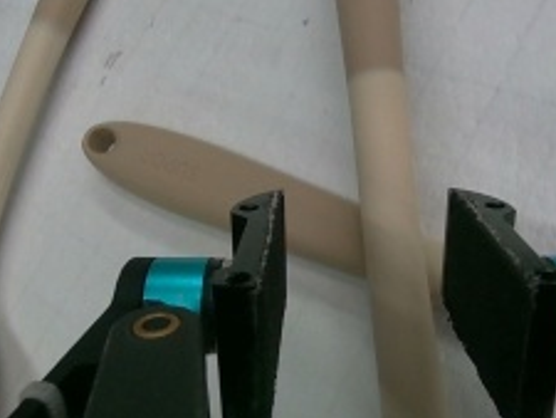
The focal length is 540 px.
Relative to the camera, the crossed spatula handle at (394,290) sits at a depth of 10.3 cm.
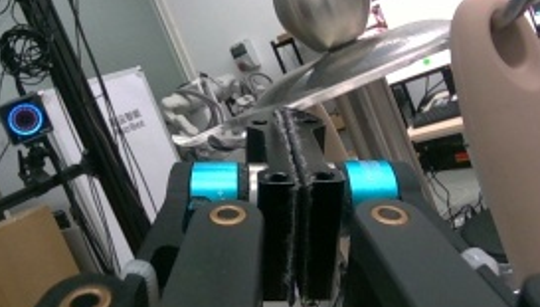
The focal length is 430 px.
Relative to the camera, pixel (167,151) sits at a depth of 263.6 cm.
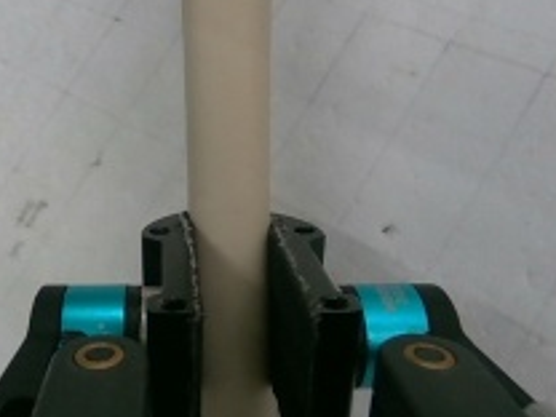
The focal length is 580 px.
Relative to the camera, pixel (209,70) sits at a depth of 8.9 cm.
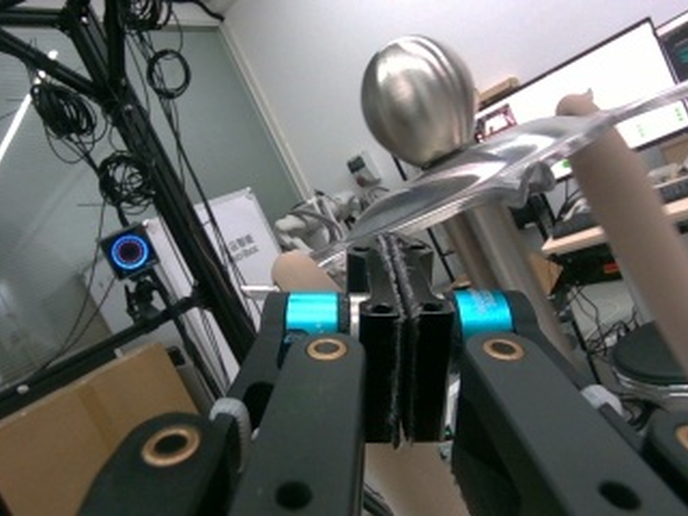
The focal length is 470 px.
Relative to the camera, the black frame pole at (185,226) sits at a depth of 150.7 cm.
